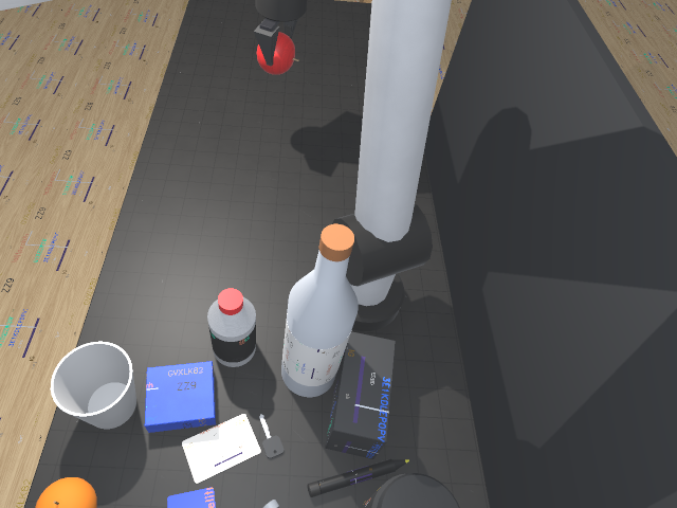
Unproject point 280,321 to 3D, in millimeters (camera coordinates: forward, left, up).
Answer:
(710, 86, -99)

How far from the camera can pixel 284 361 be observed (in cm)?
61.7

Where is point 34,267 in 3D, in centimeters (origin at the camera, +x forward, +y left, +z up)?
(174.1, 115.1, -5.1)

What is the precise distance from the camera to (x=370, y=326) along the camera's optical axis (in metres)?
0.70

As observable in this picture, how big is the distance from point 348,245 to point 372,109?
15.6 cm

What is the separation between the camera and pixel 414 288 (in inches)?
30.64

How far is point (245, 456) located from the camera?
59.2 centimetres

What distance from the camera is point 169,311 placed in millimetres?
693

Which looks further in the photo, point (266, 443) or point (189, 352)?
point (189, 352)

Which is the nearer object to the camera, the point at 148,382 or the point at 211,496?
the point at 211,496

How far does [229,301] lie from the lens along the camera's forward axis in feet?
1.86

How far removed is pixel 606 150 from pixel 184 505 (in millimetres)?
750

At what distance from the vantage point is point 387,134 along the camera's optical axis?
0.50 m

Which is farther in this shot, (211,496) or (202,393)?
(202,393)

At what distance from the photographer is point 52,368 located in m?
1.53

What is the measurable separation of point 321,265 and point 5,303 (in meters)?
1.68

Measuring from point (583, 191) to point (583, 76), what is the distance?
0.19 meters
